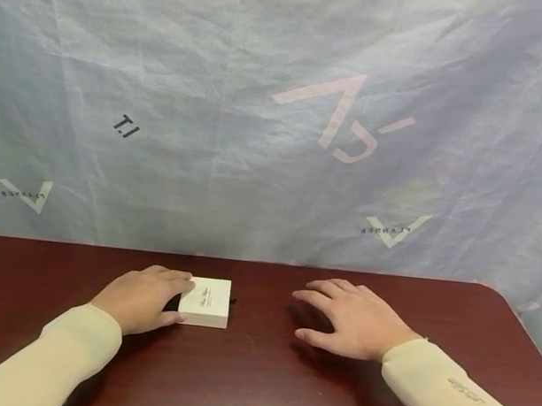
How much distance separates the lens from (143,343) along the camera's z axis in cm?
63.4

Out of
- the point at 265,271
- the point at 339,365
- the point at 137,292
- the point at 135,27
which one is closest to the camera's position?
the point at 135,27

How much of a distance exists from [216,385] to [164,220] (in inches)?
11.34

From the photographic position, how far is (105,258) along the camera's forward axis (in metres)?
0.785

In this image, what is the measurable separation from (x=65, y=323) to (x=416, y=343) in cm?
41.7

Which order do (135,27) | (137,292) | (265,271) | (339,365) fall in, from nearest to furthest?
(135,27) → (137,292) → (339,365) → (265,271)

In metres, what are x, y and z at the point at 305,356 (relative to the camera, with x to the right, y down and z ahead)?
(0.050, 0.258, 0.655)

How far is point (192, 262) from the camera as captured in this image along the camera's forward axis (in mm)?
782

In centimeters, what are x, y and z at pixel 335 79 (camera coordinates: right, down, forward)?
(7.8, -16.8, 51.4)

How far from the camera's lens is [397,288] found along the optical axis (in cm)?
84.6

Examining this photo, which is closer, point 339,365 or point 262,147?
point 262,147

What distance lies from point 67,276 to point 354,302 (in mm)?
505

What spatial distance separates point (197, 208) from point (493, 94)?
45.5cm

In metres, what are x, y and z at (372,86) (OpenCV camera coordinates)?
(0.122, -0.158, 0.517)

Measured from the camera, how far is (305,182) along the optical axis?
0.632m

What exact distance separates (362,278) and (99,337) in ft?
1.739

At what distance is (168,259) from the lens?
2.620 ft

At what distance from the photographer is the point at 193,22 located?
44.5 cm

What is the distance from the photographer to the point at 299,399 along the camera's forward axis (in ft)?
1.956

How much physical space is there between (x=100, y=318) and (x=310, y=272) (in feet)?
1.312

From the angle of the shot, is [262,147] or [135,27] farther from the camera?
[262,147]

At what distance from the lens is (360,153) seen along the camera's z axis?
1.949ft
